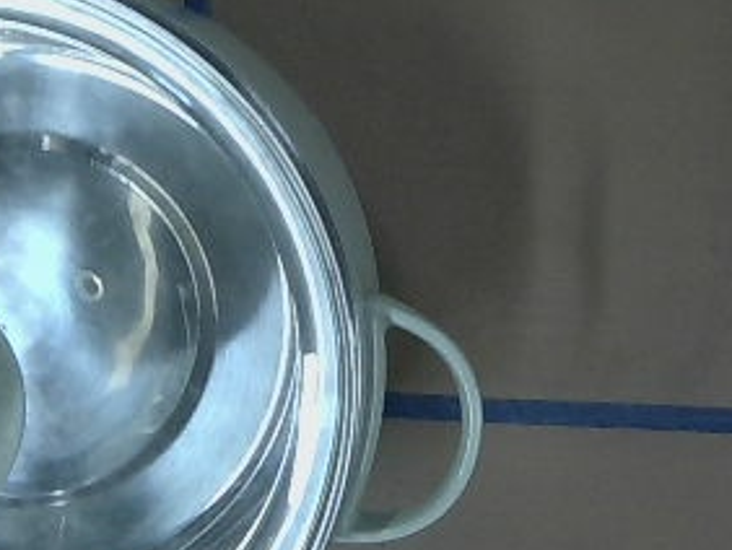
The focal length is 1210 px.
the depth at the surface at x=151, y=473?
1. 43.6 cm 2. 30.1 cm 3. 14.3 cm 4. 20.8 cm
1
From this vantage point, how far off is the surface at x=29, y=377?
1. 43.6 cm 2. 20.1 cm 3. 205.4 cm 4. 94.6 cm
1
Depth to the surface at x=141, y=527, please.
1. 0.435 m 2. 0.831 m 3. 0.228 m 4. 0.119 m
1
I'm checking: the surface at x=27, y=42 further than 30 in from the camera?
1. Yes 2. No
2
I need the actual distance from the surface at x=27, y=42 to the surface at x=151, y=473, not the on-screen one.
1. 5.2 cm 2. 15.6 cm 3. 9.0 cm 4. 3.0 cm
2
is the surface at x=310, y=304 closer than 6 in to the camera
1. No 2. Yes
1
